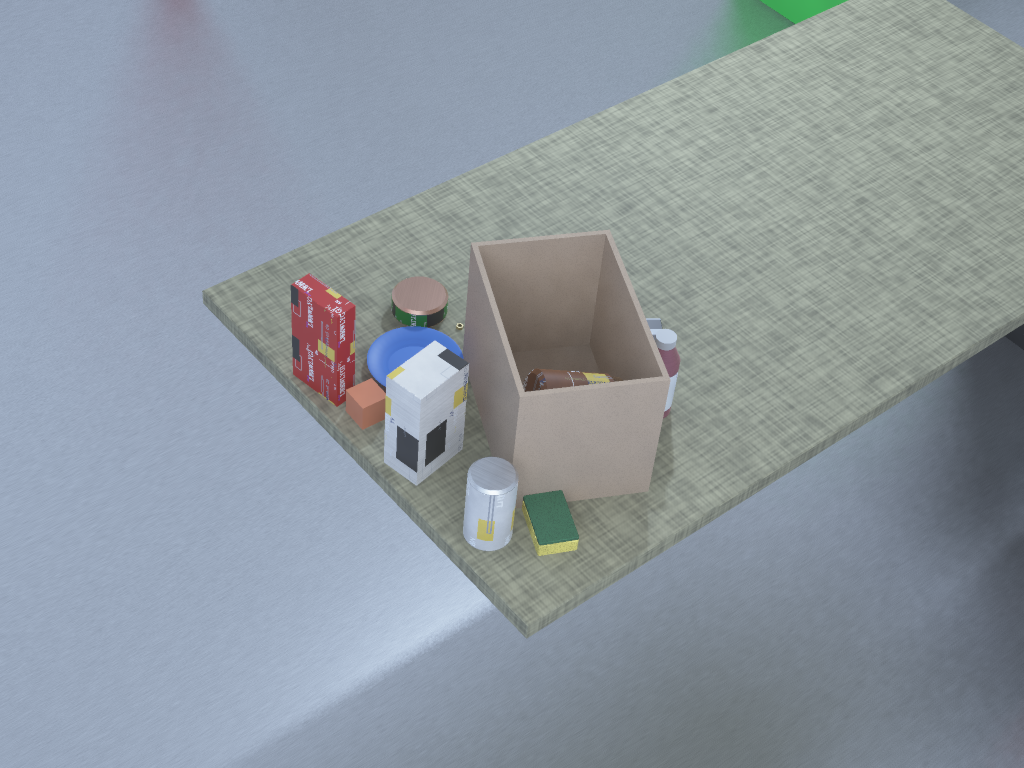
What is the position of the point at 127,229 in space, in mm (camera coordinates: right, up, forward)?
(-919, 369, 4049)

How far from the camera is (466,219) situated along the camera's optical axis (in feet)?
8.920

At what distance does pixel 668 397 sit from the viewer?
2.412m

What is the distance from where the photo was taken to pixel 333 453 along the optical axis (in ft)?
11.802

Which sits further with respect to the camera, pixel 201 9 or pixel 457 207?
pixel 201 9

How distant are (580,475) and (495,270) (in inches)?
12.64

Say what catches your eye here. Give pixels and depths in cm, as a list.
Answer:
- can (419,302): 252.3 cm

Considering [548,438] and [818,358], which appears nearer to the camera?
[548,438]

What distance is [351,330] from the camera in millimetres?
2329

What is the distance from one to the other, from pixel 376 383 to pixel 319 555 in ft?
3.577

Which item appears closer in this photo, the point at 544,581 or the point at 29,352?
the point at 544,581

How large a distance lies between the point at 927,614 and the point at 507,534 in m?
1.472

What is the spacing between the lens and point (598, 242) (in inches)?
94.00

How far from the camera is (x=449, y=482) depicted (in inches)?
91.56

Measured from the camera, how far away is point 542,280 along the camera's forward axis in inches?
95.12

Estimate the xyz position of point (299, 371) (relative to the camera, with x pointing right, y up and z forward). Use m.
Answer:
(-0.305, 0.018, 2.430)

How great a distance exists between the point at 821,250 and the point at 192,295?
1.705 metres

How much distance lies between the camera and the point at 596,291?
2456 millimetres
